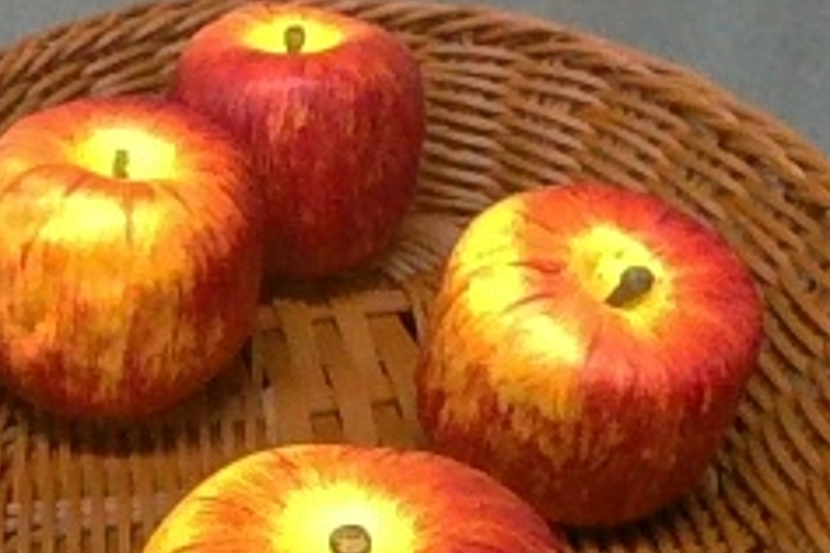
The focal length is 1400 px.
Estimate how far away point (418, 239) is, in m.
0.401
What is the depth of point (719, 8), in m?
0.620
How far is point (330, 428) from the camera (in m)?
0.333
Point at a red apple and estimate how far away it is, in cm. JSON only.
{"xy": [313, 89], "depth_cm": 34.4}
